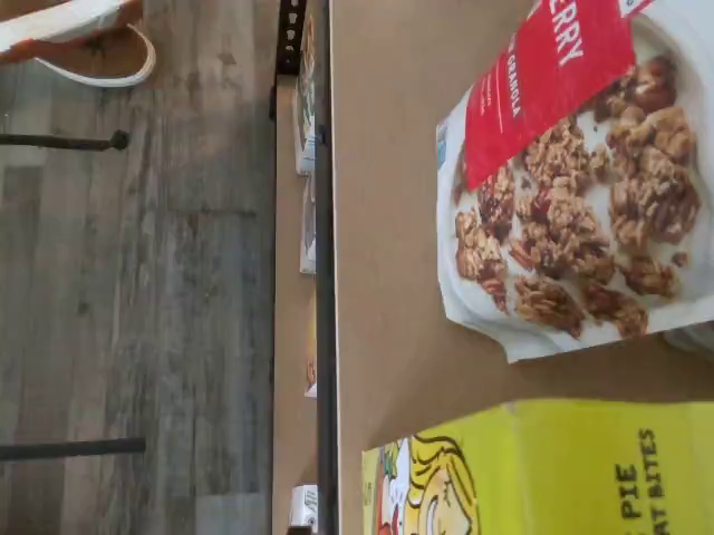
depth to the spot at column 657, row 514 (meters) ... 0.123
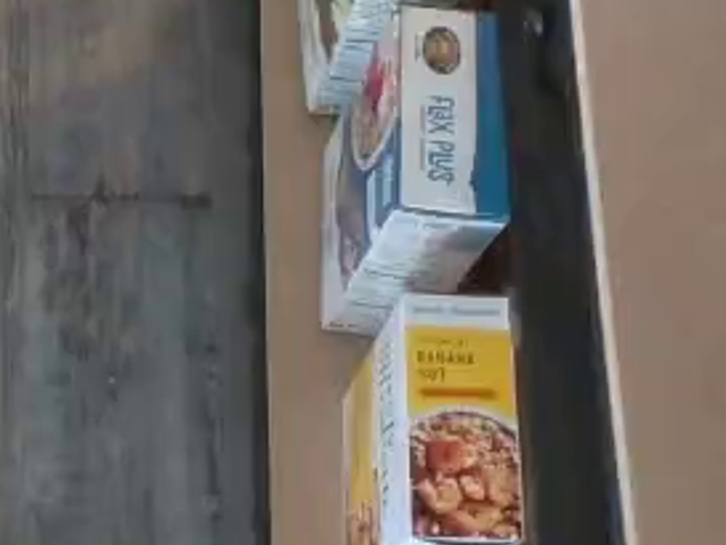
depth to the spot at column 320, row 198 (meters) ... 1.085
